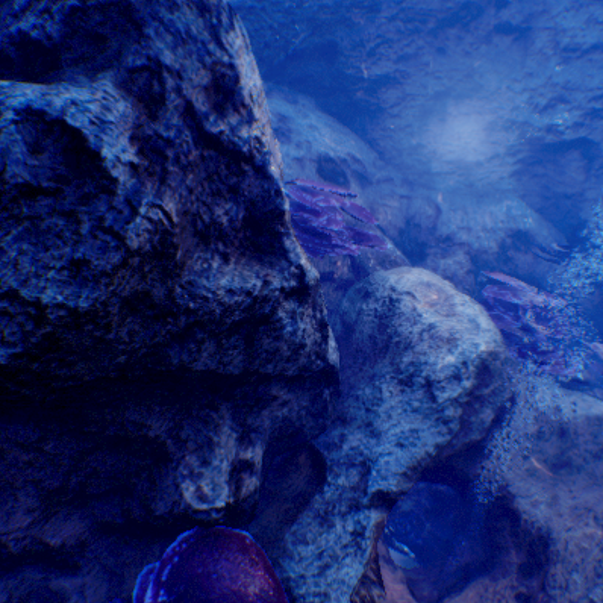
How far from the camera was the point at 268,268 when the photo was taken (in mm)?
2974

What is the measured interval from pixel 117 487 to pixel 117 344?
133 cm

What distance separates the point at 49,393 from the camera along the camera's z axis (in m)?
2.28

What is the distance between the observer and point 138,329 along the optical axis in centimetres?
237

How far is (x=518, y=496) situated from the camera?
4319 mm

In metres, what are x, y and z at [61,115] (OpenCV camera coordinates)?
(-0.98, -0.77, 2.12)

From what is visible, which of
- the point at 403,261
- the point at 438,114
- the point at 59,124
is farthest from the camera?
the point at 438,114

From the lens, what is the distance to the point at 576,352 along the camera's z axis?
736cm

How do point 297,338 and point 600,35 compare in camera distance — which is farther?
point 600,35

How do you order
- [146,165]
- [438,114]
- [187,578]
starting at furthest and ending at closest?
[438,114] > [187,578] > [146,165]

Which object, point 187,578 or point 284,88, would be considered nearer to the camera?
point 187,578

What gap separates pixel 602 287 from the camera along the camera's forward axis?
7.03 meters

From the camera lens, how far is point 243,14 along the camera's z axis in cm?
640

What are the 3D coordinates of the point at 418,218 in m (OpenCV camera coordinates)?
(1.78, -1.22, 7.10)

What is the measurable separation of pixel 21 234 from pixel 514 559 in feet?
14.9

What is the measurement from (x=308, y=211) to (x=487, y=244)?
2956 millimetres

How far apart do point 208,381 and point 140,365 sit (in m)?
0.49

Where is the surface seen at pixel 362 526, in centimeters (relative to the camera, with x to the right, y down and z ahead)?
(43, 154, 326)

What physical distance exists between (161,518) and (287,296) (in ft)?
5.07

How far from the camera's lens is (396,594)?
4.29m

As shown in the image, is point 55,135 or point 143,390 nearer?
point 55,135

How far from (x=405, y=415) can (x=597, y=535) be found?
6.37ft

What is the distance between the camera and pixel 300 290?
306 centimetres
